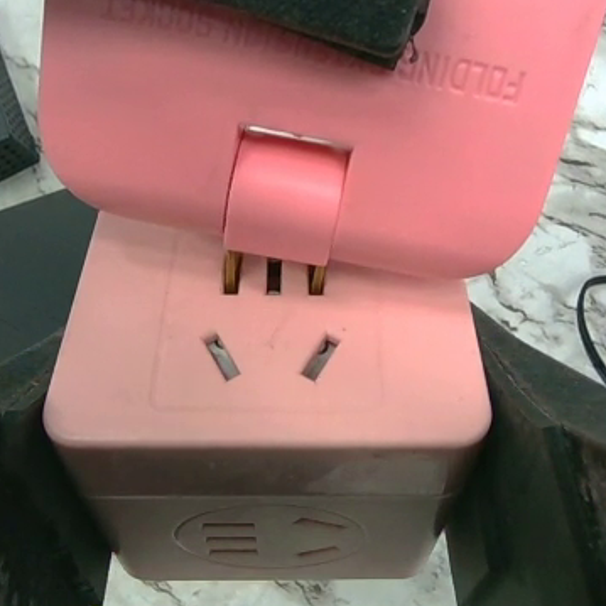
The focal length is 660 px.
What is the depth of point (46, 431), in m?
0.088
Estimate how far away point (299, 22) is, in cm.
6.8
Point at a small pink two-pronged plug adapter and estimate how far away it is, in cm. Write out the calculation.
Pixel: (264, 414)
Edges: (75, 193), (546, 193)
Span in pixels = 546 - 75 = 471 px
True span ≈ 6.0 cm
Distance = focal length · true span / span in pixels = 660 · 6.0 / 471 = 8.4 cm
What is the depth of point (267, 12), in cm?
6.7
